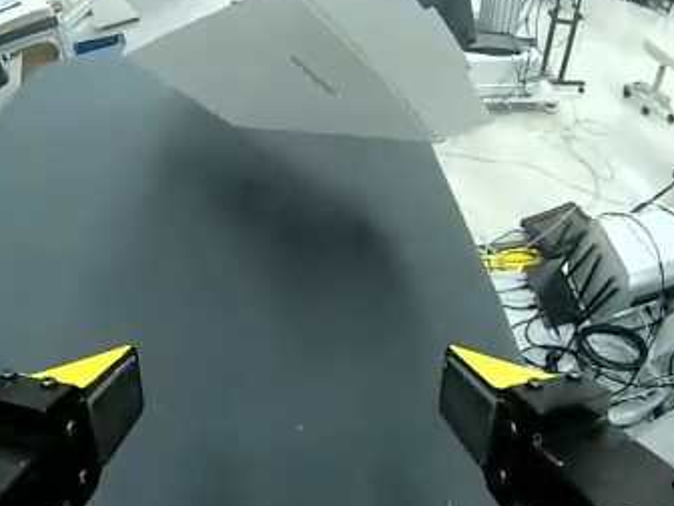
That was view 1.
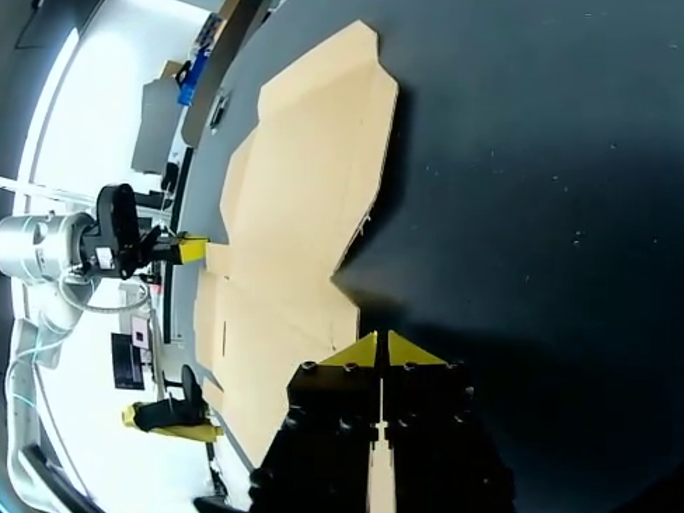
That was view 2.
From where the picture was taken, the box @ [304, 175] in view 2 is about 8 inches away.
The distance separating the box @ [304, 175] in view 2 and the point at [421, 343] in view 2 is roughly 5 inches.
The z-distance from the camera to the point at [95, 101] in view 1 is 22 inches.
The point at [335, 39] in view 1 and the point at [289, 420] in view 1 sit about 9 inches from each other.
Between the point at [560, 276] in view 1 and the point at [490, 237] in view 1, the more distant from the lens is the point at [490, 237] in view 1.
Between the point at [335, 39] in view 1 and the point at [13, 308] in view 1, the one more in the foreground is the point at [335, 39] in view 1.
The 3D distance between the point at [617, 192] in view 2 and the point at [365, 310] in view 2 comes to 5 inches.
